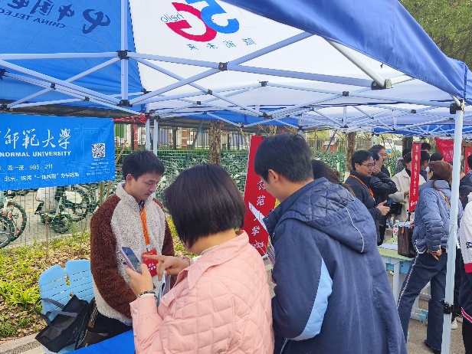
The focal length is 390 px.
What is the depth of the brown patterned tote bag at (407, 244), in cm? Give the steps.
Opposite edges: (406, 226), (406, 256)
Real size ~ 29.6 cm
Apparent size = 256 - 226 = 30 px
Distance from the camera = focal length * real size / apparent size = 390 * 29.6 / 30 = 384.8 cm
